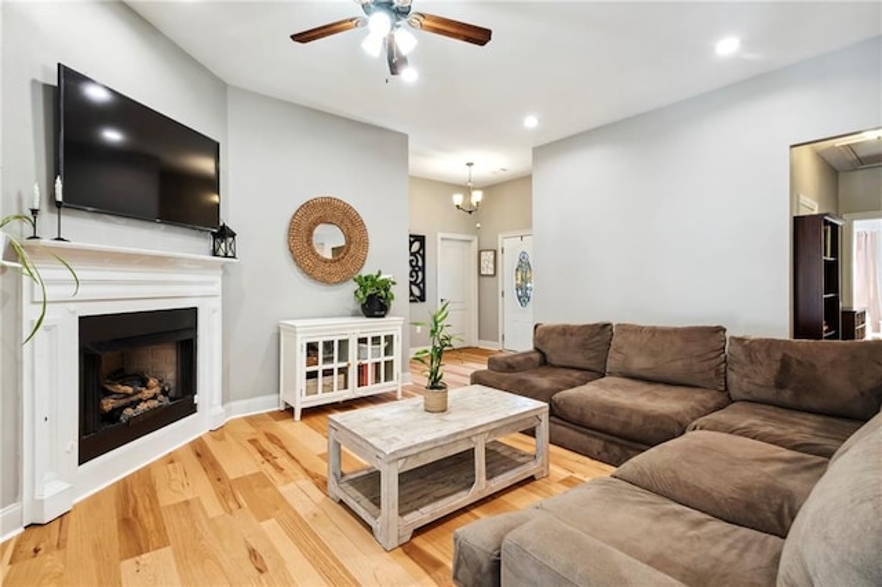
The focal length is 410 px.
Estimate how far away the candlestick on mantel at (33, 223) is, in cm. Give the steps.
Edge pixels: (33, 208), (33, 239)
Real size ≈ 15.5 cm
Size in the image = 239 - 208 = 31 px
Distance = focal length * real size / size in the image = 410 * 15.5 / 31 = 205.0 cm
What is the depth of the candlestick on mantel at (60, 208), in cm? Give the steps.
Edge pixels: (60, 175), (60, 241)
Real size ≈ 33.5 cm
Size in the image = 241 - 175 = 66 px
Distance = focal length * real size / size in the image = 410 * 33.5 / 66 = 208.1 cm
